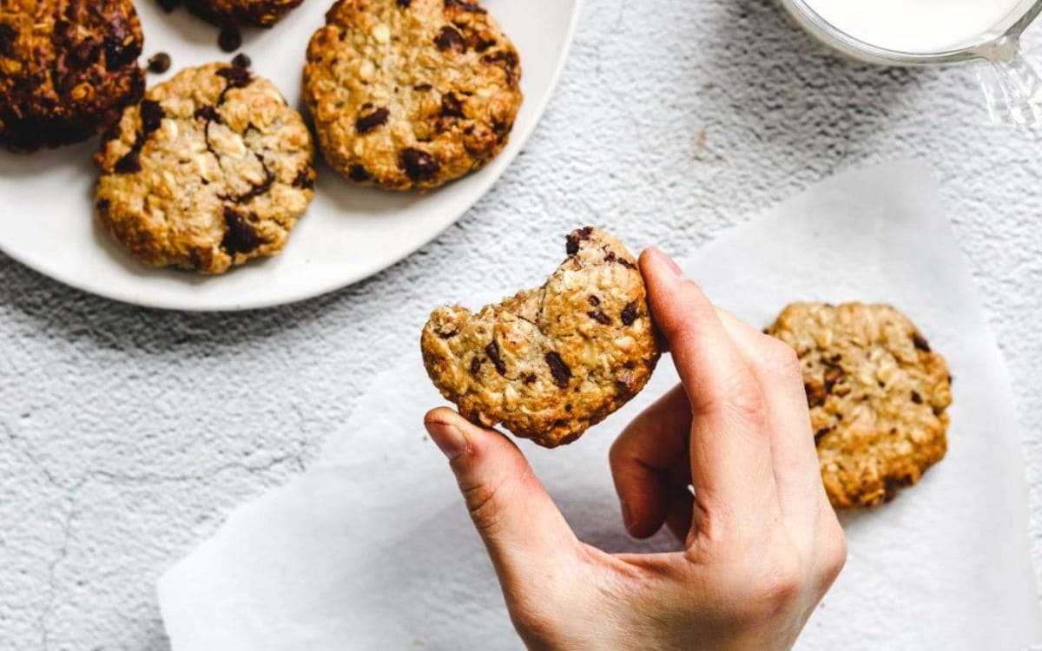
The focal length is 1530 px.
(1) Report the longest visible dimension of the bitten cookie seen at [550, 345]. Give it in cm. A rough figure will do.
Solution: 6
